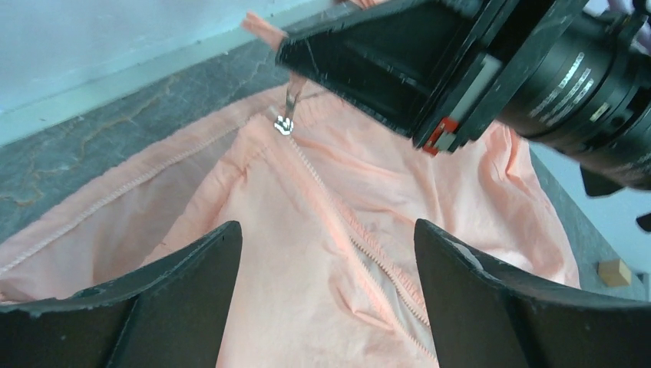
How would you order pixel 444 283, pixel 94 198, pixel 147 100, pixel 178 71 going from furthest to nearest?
1. pixel 178 71
2. pixel 147 100
3. pixel 94 198
4. pixel 444 283

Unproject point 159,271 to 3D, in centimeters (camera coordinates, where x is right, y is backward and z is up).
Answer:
(-4.6, -8.9, -2.3)

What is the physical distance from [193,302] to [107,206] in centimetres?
17.2

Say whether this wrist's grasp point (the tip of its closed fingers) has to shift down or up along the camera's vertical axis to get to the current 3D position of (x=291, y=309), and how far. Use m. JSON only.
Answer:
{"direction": "down", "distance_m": 0.080}

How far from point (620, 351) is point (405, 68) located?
13.9cm

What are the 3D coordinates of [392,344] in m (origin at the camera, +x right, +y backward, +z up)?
(0.054, -0.287, -0.139)

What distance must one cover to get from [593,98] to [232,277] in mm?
169

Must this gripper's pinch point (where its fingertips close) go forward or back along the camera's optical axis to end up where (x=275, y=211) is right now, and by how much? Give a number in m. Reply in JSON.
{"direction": "forward", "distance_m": 0.139}

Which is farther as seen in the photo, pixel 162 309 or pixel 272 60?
pixel 272 60

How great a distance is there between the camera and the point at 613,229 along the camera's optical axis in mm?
596

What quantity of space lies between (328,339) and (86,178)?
216 mm

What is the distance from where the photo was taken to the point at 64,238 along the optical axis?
207 mm

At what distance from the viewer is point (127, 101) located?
263 mm

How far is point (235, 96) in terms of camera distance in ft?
1.031

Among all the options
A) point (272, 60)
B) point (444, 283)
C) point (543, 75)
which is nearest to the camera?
point (444, 283)

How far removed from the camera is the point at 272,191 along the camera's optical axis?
0.965 ft

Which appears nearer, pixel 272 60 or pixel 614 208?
pixel 272 60

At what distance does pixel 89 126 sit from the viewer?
0.796ft

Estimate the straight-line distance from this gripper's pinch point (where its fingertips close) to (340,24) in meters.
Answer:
0.095

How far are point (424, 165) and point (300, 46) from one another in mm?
274

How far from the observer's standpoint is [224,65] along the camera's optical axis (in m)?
0.322

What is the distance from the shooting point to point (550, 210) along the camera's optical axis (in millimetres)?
447

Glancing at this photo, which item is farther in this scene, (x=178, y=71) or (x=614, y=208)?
(x=614, y=208)

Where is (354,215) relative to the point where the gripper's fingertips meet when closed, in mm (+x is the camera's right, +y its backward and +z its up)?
(25, -178, -12)

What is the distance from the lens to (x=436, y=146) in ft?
0.512

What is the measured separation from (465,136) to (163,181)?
21.3 centimetres

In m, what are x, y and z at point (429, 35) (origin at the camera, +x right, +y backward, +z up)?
(0.045, -0.151, 0.068)
